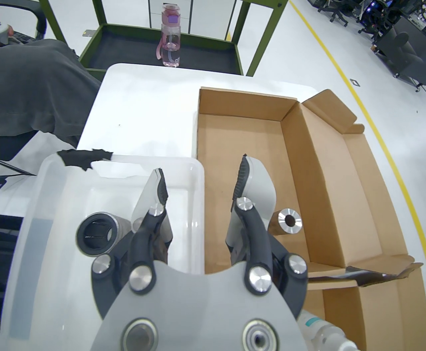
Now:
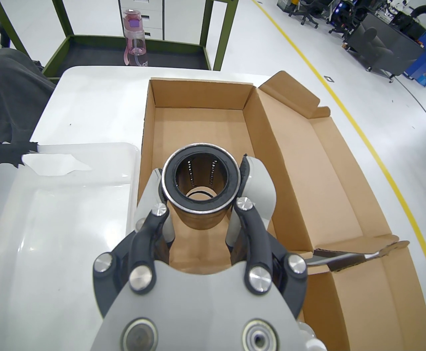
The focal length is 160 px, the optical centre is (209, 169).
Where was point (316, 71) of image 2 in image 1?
[343, 74]
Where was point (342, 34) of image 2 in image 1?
[371, 35]
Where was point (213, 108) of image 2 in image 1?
[253, 118]
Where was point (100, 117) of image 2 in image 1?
[147, 120]
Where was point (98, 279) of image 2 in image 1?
on the gripper
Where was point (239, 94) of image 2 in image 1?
[282, 107]
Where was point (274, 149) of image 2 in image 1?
[315, 168]
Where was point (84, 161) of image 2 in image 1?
[148, 170]
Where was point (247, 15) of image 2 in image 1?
hidden
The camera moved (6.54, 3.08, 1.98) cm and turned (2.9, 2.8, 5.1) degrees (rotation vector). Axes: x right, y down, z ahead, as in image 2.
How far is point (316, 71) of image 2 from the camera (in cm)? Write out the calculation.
Match in image 1: (343, 74)
Lens distortion: too large to triangulate
Depth by eye ≈ 184.7 cm
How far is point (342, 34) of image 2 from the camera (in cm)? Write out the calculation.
Match in image 1: (371, 35)
Lens distortion: too large to triangulate
Depth by eye ≈ 287.5 cm
